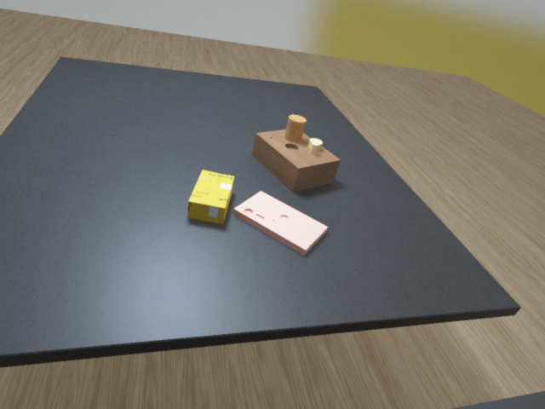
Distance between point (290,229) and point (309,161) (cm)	23.9 centimeters
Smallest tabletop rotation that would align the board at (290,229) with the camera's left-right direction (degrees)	34°
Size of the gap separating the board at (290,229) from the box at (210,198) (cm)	1.6 centimeters
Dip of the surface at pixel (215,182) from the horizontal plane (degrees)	0°
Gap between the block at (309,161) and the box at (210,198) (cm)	15.2 centimeters
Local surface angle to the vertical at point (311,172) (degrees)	0°
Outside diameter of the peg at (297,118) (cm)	5.1 centimeters
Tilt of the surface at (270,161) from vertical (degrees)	0°
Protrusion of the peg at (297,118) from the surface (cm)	6.3 centimeters
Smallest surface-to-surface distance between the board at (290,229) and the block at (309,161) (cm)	8.3 centimeters
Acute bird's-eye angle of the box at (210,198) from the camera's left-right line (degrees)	86°
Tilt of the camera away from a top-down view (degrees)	55°
